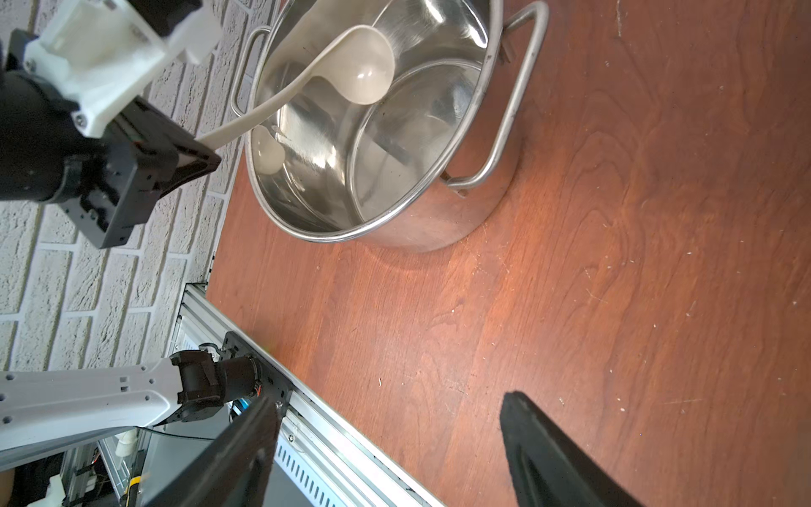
The steel pot located at (x=439, y=224) is positioned to the gripper's right.
